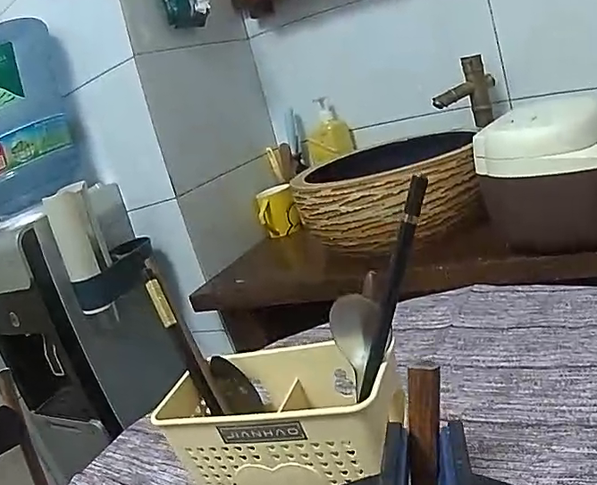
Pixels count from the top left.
What is the distance between the camera and the holder at (278,464)?
285 mm
What depth would a depth sensor at the camera report for the point at (330,115)?
1254 mm
Give the depth of the point at (511,44) relative to the camera.
1046 mm
For my depth test, please say which of the point at (261,199) and the point at (113,255) is the farther object.
the point at (261,199)
Is the separation between the point at (474,106) and the camera under 2000 mm? True or false?
true
Estimate depth: the point at (195,54).
1163 mm
Depth to the point at (186,193), please.
1111 mm
What's the as-the-crow-flies distance from the point at (113,255) to the holder at (278,464)?
865 mm
